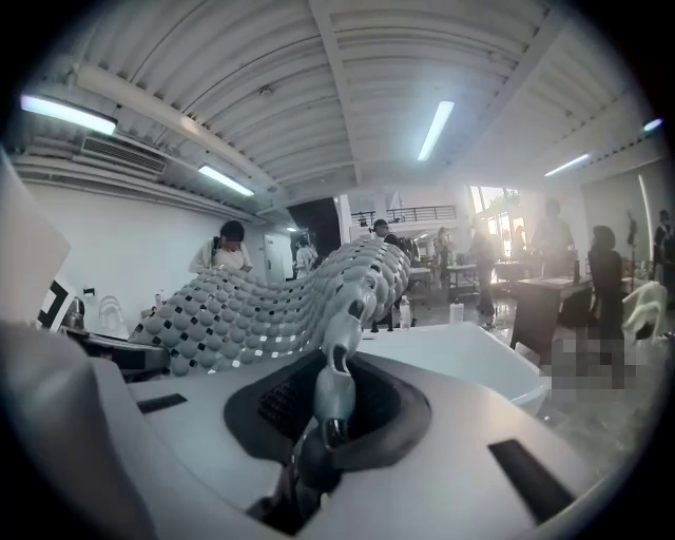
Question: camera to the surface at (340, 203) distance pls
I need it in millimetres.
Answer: roughly 3694 mm

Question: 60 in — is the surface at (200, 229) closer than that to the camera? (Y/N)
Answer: N

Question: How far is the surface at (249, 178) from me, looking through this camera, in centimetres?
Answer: roughly 247.2 cm

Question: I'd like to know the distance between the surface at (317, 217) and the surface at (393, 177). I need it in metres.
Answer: roughly 2.101 m

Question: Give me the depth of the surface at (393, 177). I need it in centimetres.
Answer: roughly 297.3 cm

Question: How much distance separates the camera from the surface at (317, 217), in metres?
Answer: roughly 4.068 m

